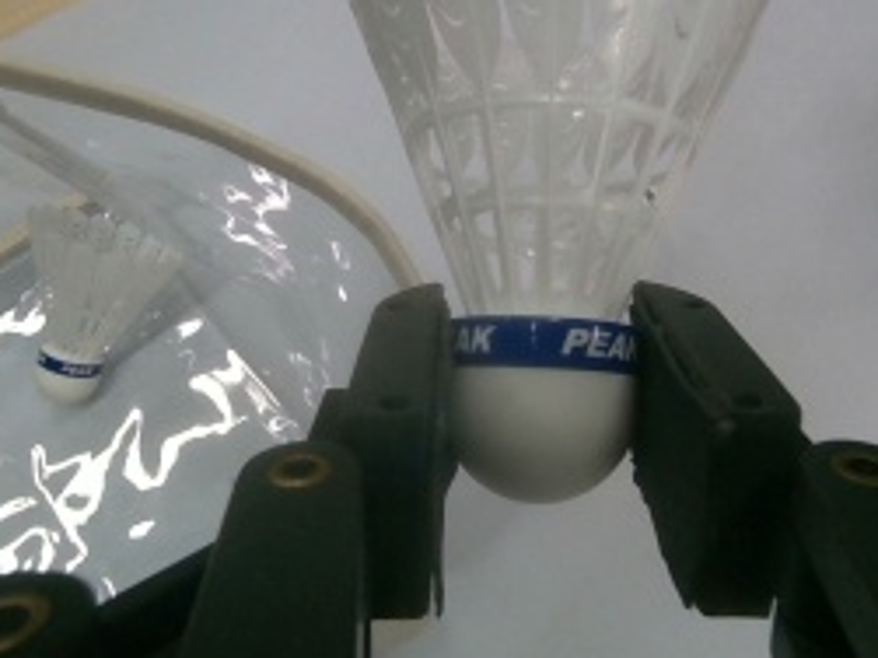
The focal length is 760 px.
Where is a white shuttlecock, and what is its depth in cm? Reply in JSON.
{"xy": [106, 267], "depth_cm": 30.7}
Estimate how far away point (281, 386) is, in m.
0.360
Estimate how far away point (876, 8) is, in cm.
50.6
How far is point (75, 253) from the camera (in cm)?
29.9
